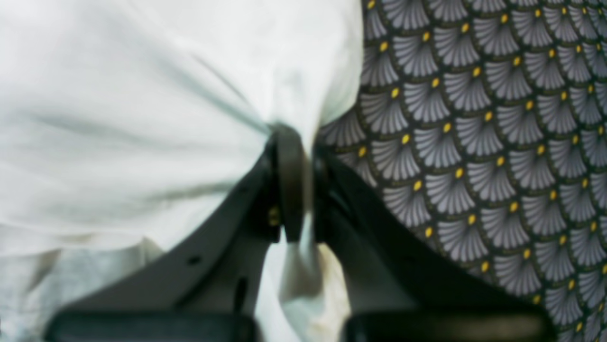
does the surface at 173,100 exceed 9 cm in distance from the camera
yep
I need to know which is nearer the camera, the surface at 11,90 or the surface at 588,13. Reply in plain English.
Of the surface at 588,13 and the surface at 11,90, the one nearer the lens is the surface at 11,90.
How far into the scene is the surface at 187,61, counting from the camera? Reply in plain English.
The surface at 187,61 sits 12.6 cm from the camera.
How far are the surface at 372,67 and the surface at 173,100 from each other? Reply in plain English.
The estimated distance from the surface at 173,100 to the surface at 372,67 is 10.9 cm.
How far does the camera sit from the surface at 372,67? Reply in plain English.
The surface at 372,67 sits 15.0 cm from the camera.
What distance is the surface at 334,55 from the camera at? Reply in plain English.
In this image, the depth of the surface at 334,55 is roughly 12.6 cm.
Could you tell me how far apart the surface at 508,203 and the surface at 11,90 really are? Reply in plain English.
The surface at 508,203 and the surface at 11,90 are 26.6 cm apart.
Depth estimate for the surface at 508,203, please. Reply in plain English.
The camera's distance to the surface at 508,203 comes out to 15.3 cm.
